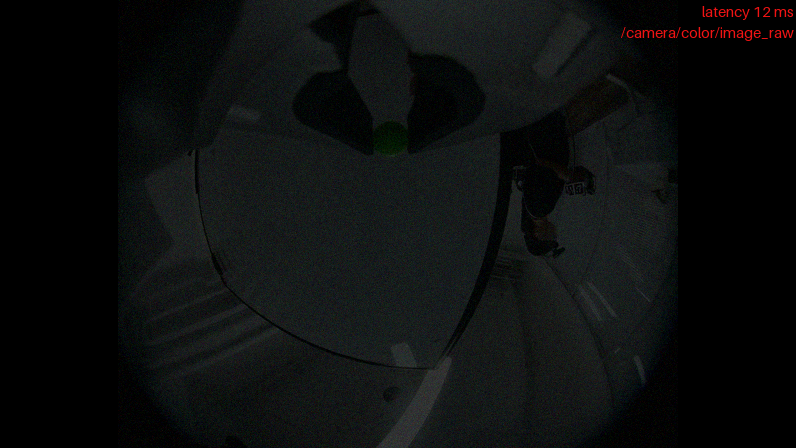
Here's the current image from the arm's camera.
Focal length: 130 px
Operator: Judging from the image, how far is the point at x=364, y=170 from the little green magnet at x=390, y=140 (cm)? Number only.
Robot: 8.1
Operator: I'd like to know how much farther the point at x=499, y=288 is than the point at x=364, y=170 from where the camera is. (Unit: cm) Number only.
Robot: 240.0
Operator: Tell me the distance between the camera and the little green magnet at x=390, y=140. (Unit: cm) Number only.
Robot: 9.6
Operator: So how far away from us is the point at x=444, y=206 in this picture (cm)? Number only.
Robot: 16.8
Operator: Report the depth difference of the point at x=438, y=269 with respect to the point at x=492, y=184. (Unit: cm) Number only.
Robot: 3.9
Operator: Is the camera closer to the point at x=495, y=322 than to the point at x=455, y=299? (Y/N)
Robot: N
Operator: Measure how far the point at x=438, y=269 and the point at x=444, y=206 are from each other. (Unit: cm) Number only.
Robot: 9.6
